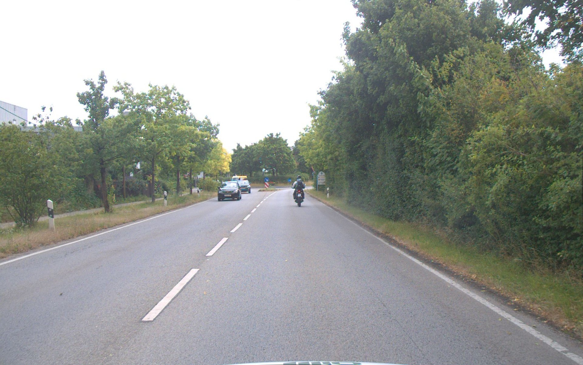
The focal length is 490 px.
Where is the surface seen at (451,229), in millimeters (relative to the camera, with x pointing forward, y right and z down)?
(11430, 3633, 1116)

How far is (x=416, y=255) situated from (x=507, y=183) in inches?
125

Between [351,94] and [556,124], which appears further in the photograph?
[351,94]

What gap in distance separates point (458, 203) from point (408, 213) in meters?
5.77

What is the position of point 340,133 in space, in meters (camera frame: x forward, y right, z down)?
(24.85, 2.24, -2.21)

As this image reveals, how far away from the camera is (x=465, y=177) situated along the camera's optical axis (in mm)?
10221

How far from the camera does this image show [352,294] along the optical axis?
21.5 feet

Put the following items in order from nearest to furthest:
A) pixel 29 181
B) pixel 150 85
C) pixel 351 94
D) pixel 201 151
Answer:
pixel 29 181 → pixel 351 94 → pixel 150 85 → pixel 201 151

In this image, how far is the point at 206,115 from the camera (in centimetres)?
4177

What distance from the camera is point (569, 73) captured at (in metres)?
7.53

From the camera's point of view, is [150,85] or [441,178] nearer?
[441,178]

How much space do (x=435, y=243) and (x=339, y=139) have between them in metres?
14.7

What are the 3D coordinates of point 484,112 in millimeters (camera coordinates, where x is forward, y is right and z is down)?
(10173, 3912, -1315)

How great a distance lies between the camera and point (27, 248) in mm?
11287

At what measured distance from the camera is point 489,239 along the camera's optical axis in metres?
10.00

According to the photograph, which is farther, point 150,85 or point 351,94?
point 150,85

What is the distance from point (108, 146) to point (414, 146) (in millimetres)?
13831

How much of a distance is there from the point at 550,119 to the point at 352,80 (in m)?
10.6

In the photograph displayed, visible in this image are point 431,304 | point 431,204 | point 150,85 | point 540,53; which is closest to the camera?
point 431,304

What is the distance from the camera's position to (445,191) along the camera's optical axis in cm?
1041

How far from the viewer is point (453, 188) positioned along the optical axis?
10.9 meters

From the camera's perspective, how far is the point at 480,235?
33.7ft

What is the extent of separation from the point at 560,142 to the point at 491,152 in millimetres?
1152
